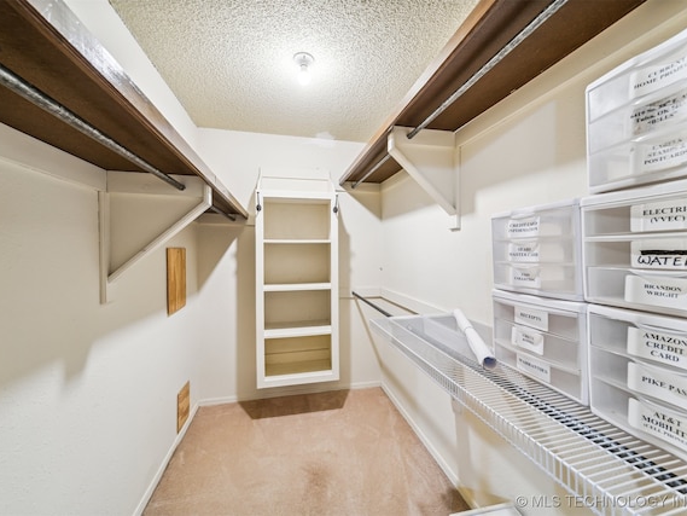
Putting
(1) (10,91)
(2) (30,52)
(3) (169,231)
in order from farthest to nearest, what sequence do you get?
(3) (169,231) → (1) (10,91) → (2) (30,52)

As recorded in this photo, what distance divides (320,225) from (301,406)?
4.92ft

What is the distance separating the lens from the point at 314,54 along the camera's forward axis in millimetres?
1446

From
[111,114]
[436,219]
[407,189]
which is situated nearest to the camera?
[111,114]

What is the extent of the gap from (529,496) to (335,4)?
200 centimetres

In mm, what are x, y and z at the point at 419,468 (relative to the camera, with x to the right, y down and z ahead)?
(432, 1189, 1593)

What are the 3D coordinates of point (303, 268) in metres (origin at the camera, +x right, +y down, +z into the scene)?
(-0.34, 0.09, 2.47)

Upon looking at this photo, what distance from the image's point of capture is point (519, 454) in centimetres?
103

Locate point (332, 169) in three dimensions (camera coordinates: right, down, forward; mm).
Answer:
(-94, -782, 2513)

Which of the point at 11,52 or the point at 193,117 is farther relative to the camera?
the point at 193,117

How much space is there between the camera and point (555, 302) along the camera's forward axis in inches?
27.3

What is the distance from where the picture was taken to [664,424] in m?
0.49

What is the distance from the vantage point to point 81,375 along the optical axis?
3.40 feet

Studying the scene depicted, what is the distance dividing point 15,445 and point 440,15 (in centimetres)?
207

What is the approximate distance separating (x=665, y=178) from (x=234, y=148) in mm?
2483

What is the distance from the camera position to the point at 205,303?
2337 millimetres

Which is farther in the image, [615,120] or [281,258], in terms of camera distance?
[281,258]

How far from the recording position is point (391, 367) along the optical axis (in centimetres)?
234

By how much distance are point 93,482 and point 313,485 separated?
956 millimetres

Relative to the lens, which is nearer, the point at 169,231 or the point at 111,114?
the point at 111,114

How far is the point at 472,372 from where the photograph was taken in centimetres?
86

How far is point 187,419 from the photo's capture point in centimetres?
203

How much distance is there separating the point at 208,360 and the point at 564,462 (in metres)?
2.44
